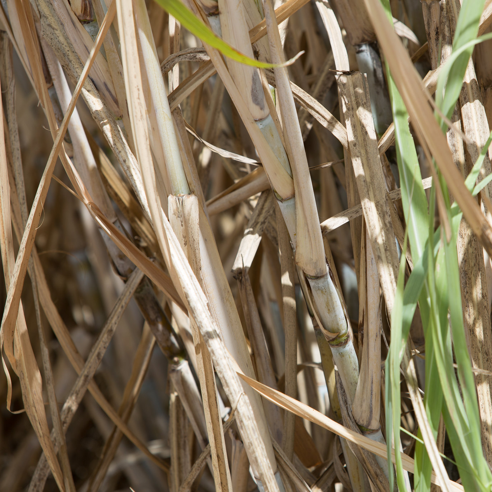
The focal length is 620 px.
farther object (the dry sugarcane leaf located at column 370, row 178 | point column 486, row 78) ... Point column 486, row 78
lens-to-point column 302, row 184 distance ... 667 mm
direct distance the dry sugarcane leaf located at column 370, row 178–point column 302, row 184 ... 96 mm
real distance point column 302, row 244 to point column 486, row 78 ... 378 mm
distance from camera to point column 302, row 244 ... 688 mm
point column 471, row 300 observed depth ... 746 mm
